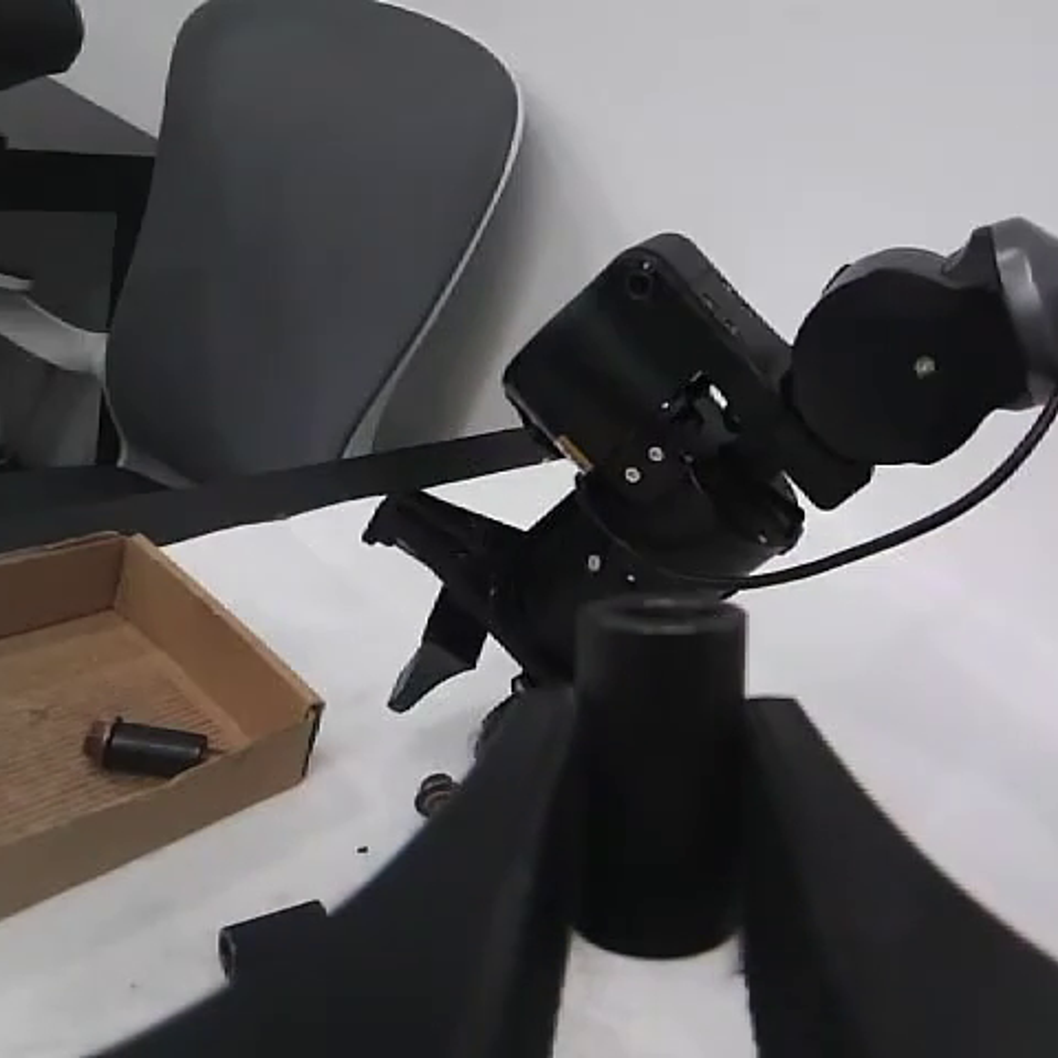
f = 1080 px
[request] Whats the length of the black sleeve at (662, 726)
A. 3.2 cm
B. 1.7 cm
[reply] A
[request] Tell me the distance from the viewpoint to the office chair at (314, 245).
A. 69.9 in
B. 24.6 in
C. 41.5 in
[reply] C
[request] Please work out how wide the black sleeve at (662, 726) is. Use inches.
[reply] 0.6 in
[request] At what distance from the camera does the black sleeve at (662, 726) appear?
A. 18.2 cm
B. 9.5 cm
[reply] B
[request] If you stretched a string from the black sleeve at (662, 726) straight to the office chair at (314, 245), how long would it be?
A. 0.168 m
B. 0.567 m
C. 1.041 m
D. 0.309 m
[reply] C
